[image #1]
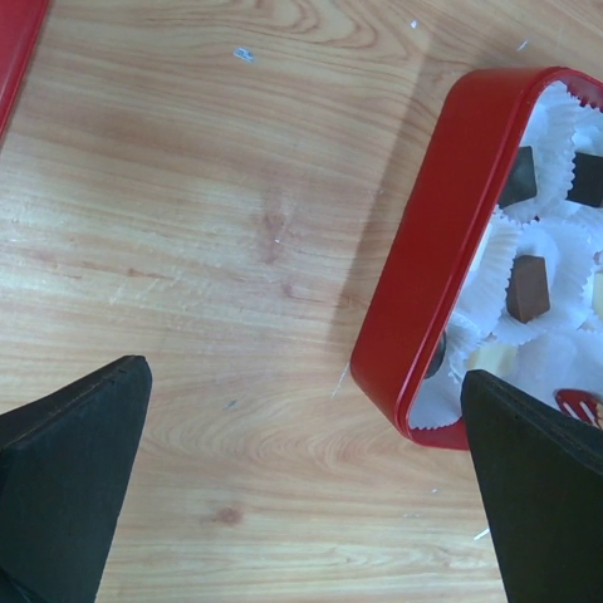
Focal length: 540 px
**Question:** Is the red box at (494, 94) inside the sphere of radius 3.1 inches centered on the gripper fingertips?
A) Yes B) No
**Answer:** B

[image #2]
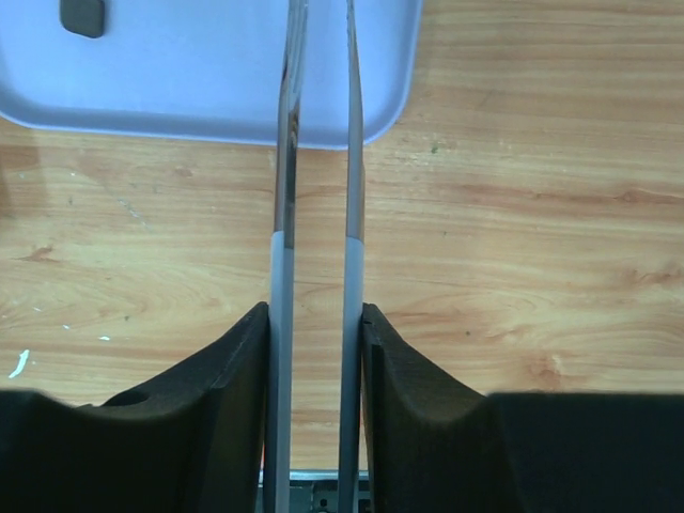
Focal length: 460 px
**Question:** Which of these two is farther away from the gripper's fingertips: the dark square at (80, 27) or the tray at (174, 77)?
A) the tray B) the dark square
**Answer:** B

